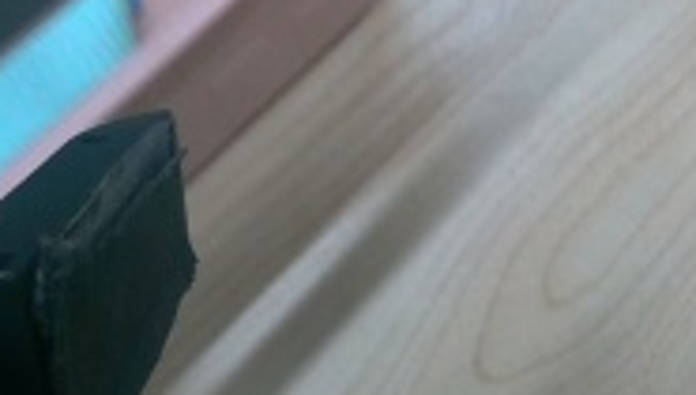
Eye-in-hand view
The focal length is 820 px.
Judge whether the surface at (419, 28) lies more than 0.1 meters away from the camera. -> Yes
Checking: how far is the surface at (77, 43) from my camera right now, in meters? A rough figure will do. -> About 0.19 meters
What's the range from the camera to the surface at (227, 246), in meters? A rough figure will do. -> About 0.19 meters
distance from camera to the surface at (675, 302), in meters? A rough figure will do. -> About 0.17 meters
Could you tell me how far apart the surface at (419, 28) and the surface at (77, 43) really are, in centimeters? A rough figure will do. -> About 8 centimeters
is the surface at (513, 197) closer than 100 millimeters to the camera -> No
